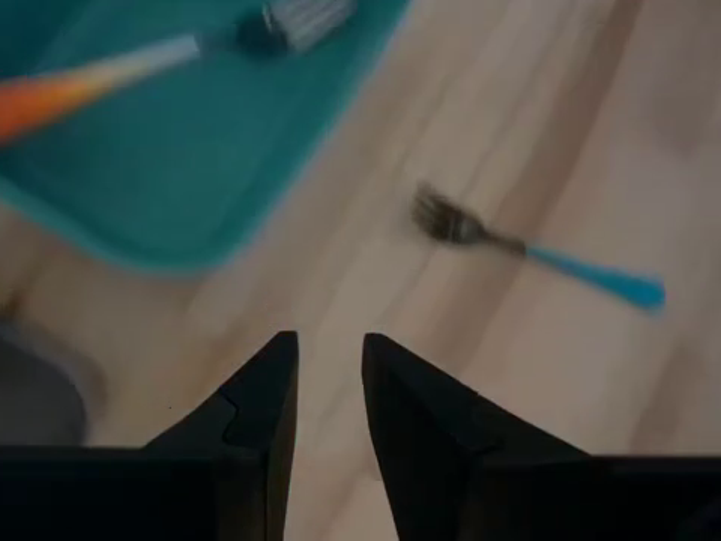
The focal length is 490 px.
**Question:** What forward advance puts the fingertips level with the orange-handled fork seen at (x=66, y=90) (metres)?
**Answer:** Around 0.117 metres

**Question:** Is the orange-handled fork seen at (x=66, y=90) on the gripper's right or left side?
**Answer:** Left

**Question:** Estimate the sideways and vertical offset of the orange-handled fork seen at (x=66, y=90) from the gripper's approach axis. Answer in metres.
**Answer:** 0.105 metres left, 0.059 metres up

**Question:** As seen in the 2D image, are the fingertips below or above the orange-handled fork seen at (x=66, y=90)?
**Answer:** Below

